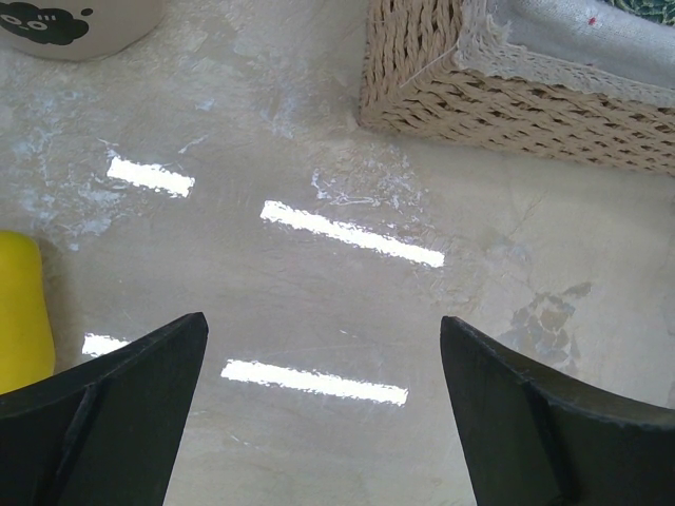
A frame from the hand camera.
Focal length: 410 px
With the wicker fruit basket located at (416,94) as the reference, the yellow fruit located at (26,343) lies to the left in the picture.
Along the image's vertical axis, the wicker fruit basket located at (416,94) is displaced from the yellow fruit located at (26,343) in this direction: up.
